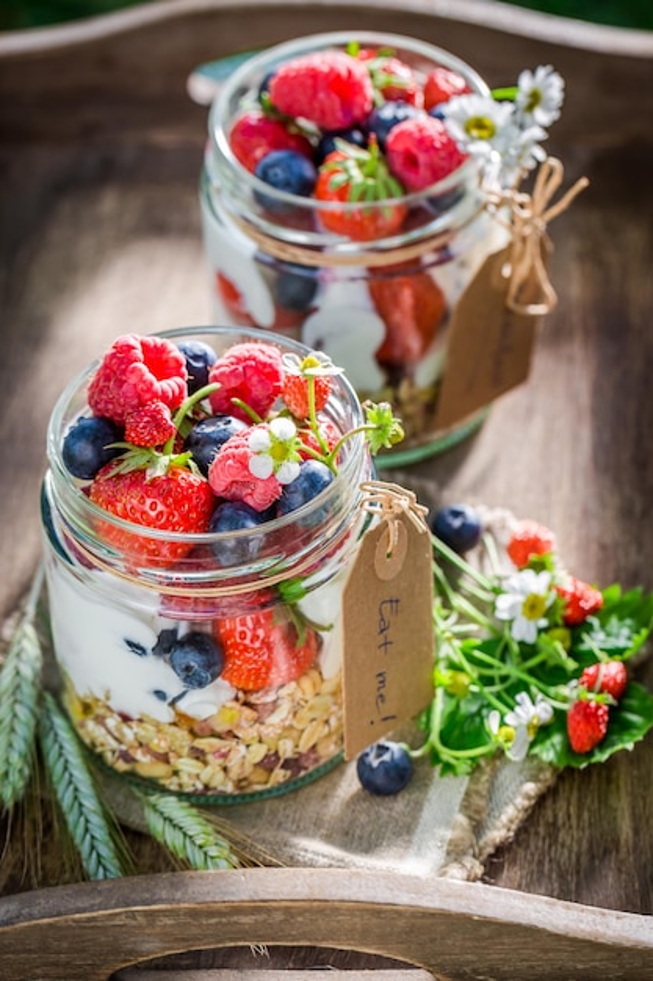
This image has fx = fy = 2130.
Q1. Set the gripper width for the strawberry at pixel x=152, y=510: how wide is it? (in cm)
A1. Measured across, the strawberry at pixel x=152, y=510 comes to 2.9 centimeters.

Q2. Could you estimate how far the paper tag at pixel x=387, y=630 is from the camera? (in cm)
A2. The camera depth at the paper tag at pixel x=387, y=630 is 55.4 centimeters.

Q3. Tell me the width of the raspberry at pixel x=323, y=90 in the real world. (in cm)
A3. The physical width of the raspberry at pixel x=323, y=90 comes out to 2.2 centimeters.

Q4. The paper tag at pixel x=387, y=630 length? (in cm)
A4. The overall length of the paper tag at pixel x=387, y=630 works out to 5.9 centimeters.

Q5. Does the glass jar at pixel x=193, y=619 have a width larger than 10 centimeters?
A5. no

Q6. Hey, how wide's the paper tag at pixel x=387, y=630? (in cm)
A6. The true width of the paper tag at pixel x=387, y=630 is 2.4 centimeters.

Q7. How long is the glass jar at pixel x=193, y=619 at its longest point? (in cm)
A7. Taking its longest dimension, the glass jar at pixel x=193, y=619 measures about 11.8 centimeters.

Q8. How far into the scene is the raspberry at pixel x=323, y=90, counting from the camera? (in cm)
A8. Measured from the camera, the raspberry at pixel x=323, y=90 is 62.7 centimeters away.

